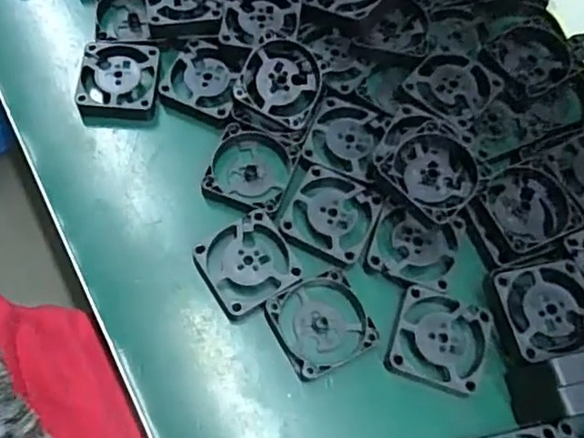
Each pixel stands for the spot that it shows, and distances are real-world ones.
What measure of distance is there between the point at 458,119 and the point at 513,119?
3.5 centimetres

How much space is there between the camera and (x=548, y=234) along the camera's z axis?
11.55 inches

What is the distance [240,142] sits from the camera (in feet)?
1.017

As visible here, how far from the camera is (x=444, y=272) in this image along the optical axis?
0.286 m

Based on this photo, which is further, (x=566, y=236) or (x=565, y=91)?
(x=565, y=91)

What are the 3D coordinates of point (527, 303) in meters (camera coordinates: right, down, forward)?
(0.103, 0.037, 0.274)

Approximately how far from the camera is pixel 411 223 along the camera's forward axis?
0.293 meters

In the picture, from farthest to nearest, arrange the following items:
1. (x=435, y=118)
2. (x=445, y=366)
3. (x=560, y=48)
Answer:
1. (x=560, y=48)
2. (x=435, y=118)
3. (x=445, y=366)

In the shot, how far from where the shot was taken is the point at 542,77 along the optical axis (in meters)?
0.330

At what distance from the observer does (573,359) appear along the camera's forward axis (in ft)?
0.809

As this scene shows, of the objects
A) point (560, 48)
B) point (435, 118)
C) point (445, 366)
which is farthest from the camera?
point (560, 48)

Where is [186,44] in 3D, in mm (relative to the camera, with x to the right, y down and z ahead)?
(-57, -94, 321)

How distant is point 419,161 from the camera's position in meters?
0.294

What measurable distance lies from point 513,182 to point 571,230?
3.5 cm

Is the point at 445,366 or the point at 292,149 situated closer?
the point at 445,366

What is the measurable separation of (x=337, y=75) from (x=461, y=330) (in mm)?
144

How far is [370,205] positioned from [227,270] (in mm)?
77

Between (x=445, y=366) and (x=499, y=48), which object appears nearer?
(x=445, y=366)

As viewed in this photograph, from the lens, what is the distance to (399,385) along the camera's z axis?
279 mm

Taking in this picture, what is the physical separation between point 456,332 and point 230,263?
0.106 metres

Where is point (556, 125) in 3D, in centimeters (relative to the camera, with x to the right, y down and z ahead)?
(13.6, -4.8, 32.3)

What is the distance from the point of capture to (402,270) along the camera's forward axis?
0.285 metres
